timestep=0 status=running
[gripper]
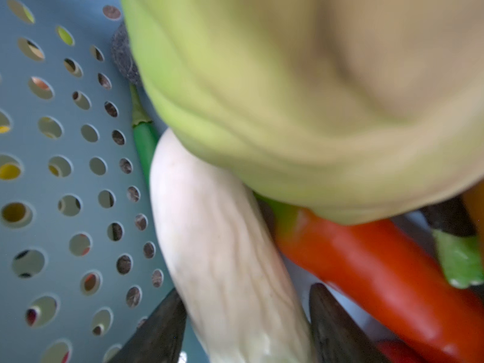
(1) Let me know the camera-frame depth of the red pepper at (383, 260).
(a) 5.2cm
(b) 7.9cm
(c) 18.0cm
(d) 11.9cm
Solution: b
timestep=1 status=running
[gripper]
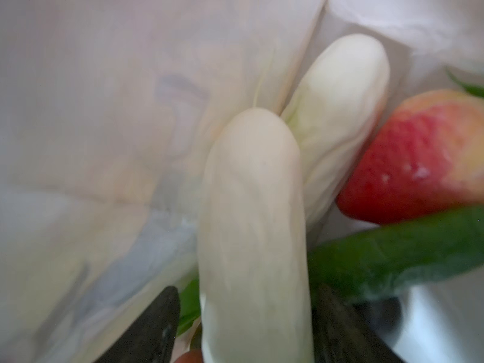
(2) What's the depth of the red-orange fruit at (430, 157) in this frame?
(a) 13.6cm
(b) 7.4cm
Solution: b
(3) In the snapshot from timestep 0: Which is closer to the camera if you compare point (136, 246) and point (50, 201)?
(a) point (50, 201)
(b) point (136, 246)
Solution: a
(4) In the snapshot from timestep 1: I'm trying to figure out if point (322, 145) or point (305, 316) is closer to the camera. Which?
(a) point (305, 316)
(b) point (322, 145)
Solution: a
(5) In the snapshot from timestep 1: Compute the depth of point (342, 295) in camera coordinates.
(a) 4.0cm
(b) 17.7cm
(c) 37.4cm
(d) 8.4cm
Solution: d
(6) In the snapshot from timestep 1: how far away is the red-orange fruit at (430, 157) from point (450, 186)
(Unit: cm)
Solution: 1.2cm
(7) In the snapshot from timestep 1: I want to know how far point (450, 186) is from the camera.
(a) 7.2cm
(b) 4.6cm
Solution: a
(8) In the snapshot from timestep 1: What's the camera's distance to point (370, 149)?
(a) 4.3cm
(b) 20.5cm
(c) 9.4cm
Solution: c
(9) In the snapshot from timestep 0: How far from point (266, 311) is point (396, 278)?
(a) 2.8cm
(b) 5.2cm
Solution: b
